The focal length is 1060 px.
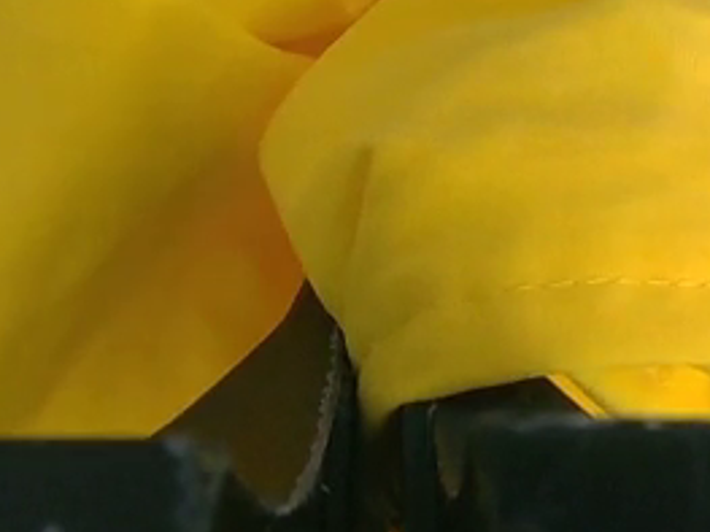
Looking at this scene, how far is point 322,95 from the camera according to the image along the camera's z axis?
118 millimetres

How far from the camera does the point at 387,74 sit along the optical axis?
11.5 centimetres

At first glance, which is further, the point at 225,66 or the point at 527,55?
the point at 225,66

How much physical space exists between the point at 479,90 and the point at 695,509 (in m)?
0.079

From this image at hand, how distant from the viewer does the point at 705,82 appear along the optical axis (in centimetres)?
11.0

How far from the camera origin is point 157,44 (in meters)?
0.133

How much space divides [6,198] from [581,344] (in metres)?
0.078

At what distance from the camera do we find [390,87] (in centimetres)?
11.3

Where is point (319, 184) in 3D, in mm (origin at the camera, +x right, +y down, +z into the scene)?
(-4, -9, 111)

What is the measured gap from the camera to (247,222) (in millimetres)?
139

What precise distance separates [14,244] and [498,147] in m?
0.066

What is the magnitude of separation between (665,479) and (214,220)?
110 mm

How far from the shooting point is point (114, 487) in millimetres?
35

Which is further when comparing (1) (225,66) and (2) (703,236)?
(1) (225,66)

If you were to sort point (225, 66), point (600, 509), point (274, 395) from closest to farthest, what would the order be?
point (600, 509)
point (274, 395)
point (225, 66)

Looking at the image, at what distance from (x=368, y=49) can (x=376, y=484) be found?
4.9cm

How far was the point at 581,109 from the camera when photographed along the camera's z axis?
10.7cm

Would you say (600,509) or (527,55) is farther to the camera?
(527,55)

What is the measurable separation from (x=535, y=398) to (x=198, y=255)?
61 mm

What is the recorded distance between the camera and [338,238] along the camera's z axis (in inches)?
4.28

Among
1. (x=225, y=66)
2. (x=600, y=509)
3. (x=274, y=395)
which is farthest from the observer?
(x=225, y=66)

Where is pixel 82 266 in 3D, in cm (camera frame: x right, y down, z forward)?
(-3.5, 0.0, 14.0)

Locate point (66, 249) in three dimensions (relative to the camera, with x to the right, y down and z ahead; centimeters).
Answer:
(-3.7, -0.2, 13.8)
